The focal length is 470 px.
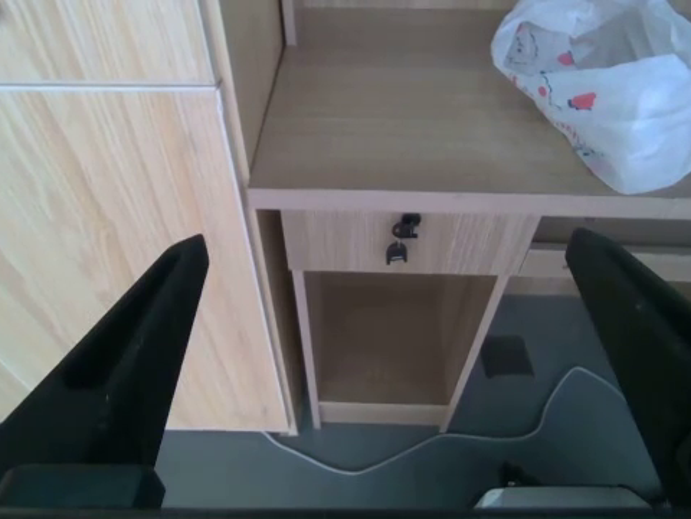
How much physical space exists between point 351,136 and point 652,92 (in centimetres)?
29.3

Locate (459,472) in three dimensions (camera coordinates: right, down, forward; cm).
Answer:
(24.1, 44.8, 98.9)

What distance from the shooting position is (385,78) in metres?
0.620

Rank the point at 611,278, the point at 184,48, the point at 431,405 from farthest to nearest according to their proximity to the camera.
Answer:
the point at 431,405 > the point at 184,48 > the point at 611,278

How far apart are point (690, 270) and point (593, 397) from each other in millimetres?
599

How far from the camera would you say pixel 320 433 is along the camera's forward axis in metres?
1.049

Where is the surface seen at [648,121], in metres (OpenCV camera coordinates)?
(0.280, -0.127, 0.439)

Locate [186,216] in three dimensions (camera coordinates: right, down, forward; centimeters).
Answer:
(-17.5, -4.6, 51.8)

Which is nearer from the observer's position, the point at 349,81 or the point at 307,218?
the point at 307,218

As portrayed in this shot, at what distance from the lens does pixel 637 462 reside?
995 millimetres

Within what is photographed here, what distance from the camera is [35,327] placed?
72.2 cm

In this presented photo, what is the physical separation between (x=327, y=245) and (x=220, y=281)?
15.2 centimetres

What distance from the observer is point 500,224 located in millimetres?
525

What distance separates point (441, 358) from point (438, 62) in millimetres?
607

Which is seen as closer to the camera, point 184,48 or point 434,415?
point 184,48

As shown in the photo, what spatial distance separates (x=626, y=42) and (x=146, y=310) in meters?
0.712

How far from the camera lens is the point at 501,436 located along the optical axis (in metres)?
1.031

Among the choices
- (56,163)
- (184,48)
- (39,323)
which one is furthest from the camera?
(39,323)

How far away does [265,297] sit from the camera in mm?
633

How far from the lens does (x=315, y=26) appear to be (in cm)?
70.7

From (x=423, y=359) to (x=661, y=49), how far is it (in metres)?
0.675

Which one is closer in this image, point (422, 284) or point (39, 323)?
point (39, 323)

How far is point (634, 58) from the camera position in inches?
23.51
